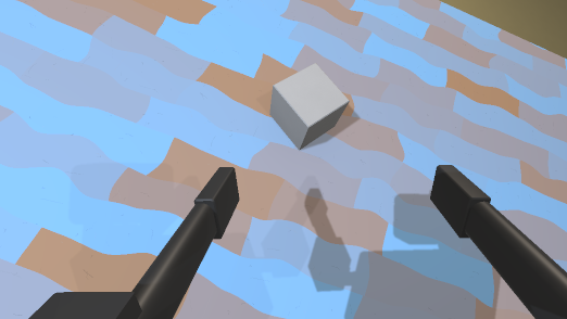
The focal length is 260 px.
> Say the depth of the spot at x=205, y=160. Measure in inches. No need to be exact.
Approximately 10 in.
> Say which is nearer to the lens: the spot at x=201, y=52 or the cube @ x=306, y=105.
The cube @ x=306, y=105 is the nearer one.
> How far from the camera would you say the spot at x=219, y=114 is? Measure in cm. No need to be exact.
Looks like 27 cm.
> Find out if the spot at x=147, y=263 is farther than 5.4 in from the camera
yep
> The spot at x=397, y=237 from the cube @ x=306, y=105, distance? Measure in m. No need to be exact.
About 0.15 m.
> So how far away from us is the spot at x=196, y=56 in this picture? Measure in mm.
Approximately 291 mm.
